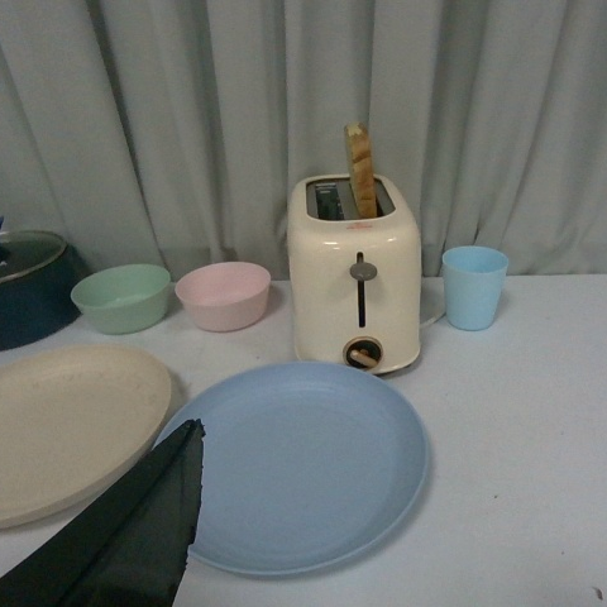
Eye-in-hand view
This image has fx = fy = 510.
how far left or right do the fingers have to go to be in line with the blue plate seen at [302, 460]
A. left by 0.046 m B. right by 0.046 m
A
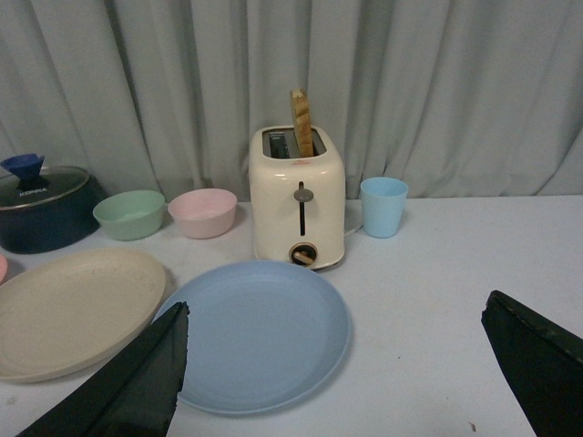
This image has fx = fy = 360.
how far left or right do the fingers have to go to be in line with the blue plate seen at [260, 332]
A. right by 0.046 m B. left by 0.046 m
B
